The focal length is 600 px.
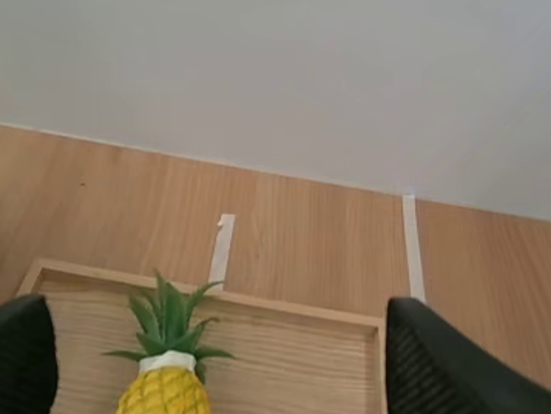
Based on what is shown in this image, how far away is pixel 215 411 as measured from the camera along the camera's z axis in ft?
1.301

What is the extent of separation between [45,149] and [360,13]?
29.9 cm

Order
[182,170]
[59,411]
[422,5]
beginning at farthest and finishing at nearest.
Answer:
[182,170], [422,5], [59,411]

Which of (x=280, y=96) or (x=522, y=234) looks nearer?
(x=280, y=96)

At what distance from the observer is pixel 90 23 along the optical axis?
452 millimetres

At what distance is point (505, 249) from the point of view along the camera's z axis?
0.535m

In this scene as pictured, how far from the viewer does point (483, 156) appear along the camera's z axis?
1.695 ft

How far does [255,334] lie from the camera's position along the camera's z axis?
0.436 metres

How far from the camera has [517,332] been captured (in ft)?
1.571

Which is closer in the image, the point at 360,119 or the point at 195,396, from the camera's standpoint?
the point at 195,396

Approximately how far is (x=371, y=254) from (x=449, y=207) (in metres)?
0.103

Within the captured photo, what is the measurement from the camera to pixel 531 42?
1.408ft

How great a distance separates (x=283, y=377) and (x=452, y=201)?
0.812ft

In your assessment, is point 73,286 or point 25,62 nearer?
point 73,286

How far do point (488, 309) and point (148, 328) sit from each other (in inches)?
10.82

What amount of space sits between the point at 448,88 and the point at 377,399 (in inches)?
9.43

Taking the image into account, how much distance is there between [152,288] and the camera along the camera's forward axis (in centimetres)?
43.2

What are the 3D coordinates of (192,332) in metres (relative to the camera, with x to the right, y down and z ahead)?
(-0.051, 0.077, 0.376)

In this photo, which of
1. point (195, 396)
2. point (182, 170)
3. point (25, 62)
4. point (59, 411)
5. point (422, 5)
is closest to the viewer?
point (195, 396)

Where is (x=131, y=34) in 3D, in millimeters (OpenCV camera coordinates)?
(-111, -134, 456)

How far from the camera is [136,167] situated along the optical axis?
1.751 ft

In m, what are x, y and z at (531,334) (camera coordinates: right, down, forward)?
(0.204, 0.101, 0.480)

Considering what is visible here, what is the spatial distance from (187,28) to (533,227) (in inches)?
14.28
